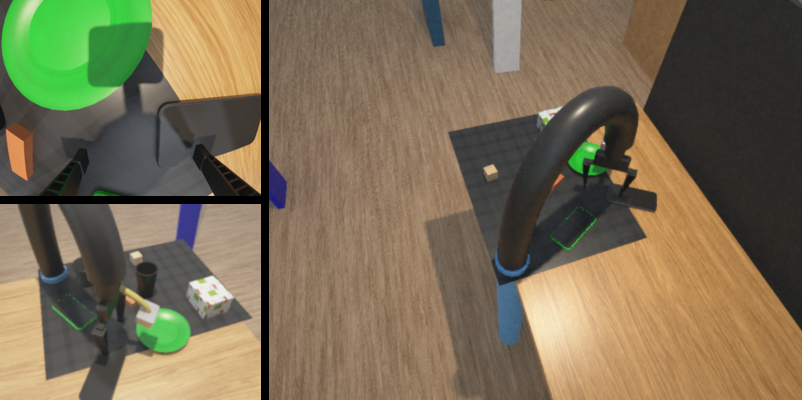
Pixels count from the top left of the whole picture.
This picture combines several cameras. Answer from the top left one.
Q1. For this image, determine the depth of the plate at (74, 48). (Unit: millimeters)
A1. 99 millimeters

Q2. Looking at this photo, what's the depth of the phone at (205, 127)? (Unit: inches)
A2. 4.6 inches

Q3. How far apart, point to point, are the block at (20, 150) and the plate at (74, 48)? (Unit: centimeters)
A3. 12.8 centimeters

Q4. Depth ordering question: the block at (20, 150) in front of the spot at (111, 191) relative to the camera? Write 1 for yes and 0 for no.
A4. 1

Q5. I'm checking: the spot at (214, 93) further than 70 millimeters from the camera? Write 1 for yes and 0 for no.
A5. 1

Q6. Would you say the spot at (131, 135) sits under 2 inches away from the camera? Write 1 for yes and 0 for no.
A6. 0

